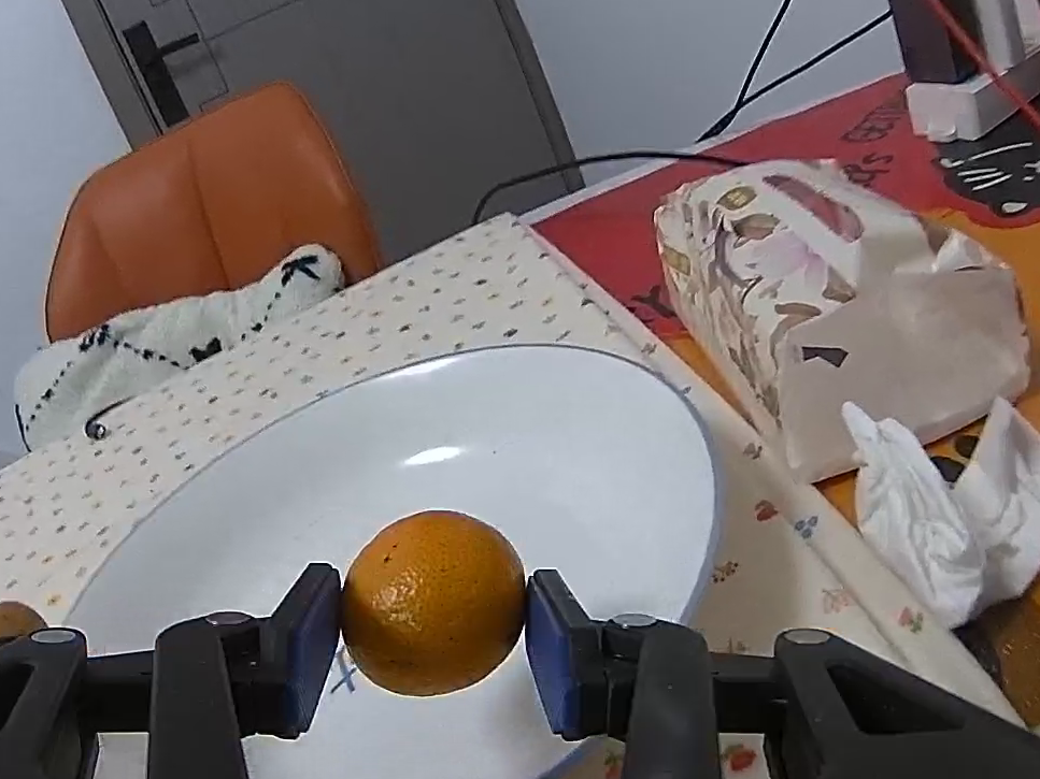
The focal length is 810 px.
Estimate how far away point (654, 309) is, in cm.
35.7
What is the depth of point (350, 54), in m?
1.601
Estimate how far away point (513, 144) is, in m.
1.754
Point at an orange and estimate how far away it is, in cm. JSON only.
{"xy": [433, 602], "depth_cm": 13.0}
